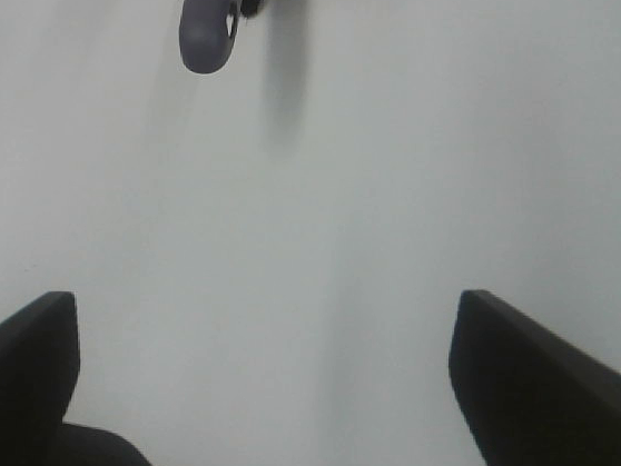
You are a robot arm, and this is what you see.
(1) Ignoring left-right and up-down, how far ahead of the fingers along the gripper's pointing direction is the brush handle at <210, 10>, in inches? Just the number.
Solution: 7.7
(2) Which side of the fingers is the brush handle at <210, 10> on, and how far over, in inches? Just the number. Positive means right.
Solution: -0.9
